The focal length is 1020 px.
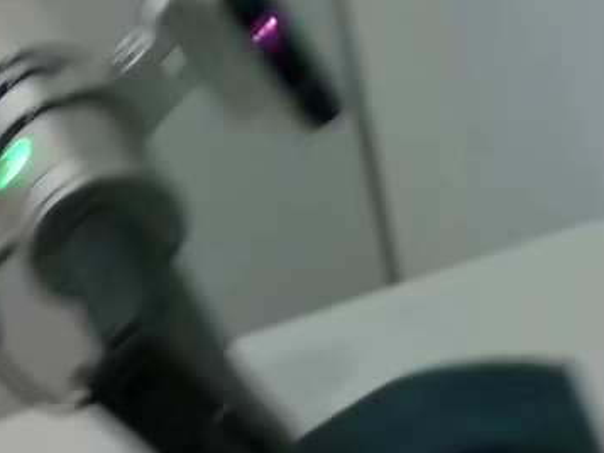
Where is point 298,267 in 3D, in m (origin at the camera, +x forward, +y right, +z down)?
(1.464, -0.005, 0.059)

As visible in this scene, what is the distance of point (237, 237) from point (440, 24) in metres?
0.576

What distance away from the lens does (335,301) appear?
1491mm

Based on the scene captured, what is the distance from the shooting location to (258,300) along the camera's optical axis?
147.9cm

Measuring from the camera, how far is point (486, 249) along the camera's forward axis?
1.015 m

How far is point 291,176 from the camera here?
1.403 m

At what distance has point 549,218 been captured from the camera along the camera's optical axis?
0.849m

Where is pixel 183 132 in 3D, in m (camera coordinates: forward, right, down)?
(1.360, -0.156, -0.124)

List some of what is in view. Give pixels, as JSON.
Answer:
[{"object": "bag", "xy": [467, 435]}]

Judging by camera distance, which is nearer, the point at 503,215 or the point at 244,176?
the point at 503,215

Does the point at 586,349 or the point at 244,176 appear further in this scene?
the point at 244,176

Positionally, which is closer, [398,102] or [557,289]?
[557,289]

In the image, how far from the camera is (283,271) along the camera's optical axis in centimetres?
146.4

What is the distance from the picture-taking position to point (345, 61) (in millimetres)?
1321

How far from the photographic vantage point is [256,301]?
148.0cm

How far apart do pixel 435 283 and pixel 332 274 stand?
28.00 inches

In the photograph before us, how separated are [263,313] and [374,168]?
0.289 meters

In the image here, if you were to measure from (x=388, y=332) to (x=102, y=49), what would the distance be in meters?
0.714
